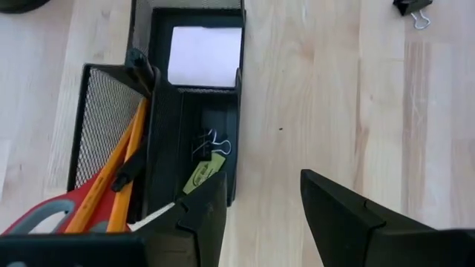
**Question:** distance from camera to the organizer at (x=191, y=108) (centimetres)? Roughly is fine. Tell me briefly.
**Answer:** Maybe 24 centimeters.

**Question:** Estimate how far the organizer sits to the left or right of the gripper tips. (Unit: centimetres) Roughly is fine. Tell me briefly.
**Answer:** It's 6 centimeters left.

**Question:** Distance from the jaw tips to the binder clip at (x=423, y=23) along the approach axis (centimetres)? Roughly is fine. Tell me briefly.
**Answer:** About 18 centimeters along the axis.

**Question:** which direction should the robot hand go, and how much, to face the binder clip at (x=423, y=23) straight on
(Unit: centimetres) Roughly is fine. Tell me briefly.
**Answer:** Adjust 18 centimeters right and 8 centimeters up.

